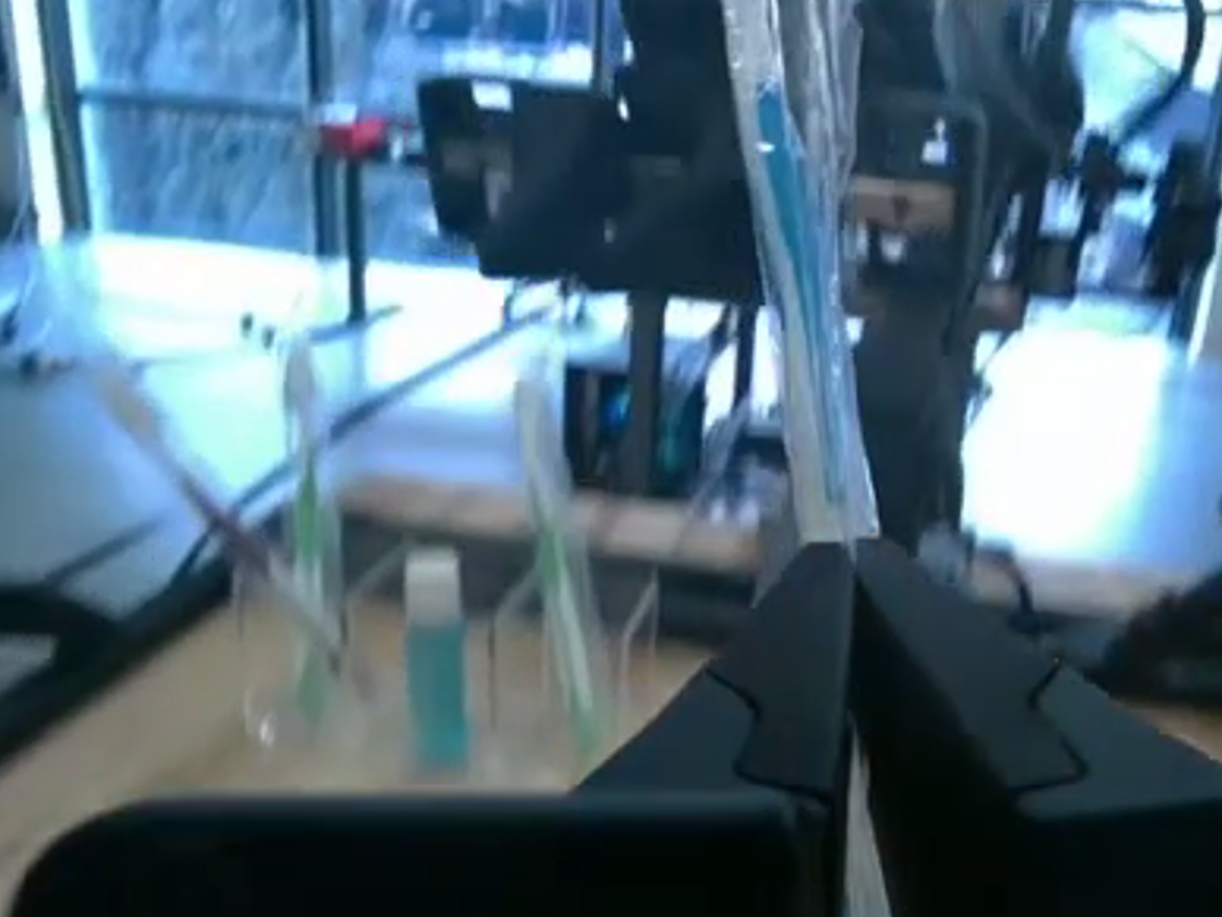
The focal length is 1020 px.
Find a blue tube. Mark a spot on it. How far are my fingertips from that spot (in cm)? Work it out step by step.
Where the fingertips would meet: pixel (857, 582), depth ≈ 11.0 cm
Blue tube: pixel (433, 663), depth ≈ 44.5 cm
Ahead = object depth - fingertip depth = 44.5 - 11.0 = 33.5 cm
Right of the fingertips ≈ -15.4 cm
Down from the fingertips ≈ 9.5 cm
Straight-line distance = sqrt(ahead^2 + right^2 + down^2) = sqrt(33.5^2 + (-15.4)^2 + 9.5^2) = 38.1 cm
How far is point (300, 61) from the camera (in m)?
4.473
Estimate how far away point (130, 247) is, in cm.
463.2
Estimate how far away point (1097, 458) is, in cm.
327.5
